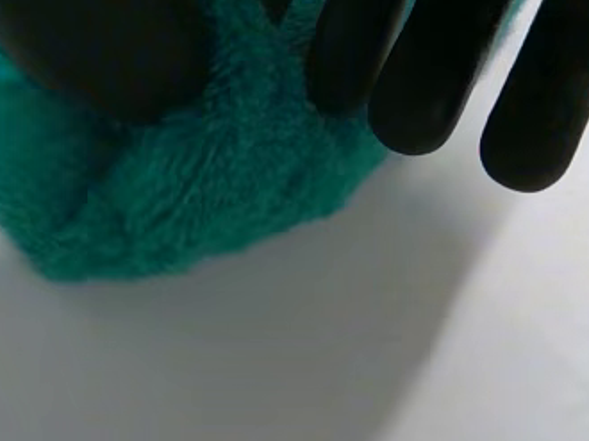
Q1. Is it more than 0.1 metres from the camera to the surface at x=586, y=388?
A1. yes

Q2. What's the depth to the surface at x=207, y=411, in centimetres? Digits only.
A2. 23.1

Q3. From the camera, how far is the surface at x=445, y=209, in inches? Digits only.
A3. 12.2

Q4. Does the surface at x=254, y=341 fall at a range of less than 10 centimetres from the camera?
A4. no

